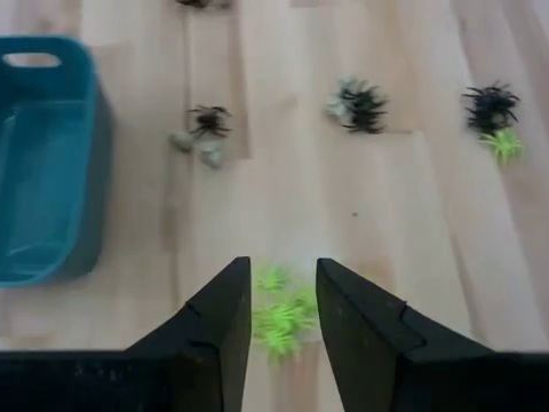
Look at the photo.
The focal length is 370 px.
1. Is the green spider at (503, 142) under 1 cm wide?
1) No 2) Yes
1)
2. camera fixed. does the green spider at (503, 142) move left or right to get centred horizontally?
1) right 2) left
2)
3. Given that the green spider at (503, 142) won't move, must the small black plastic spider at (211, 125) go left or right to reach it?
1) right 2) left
1)
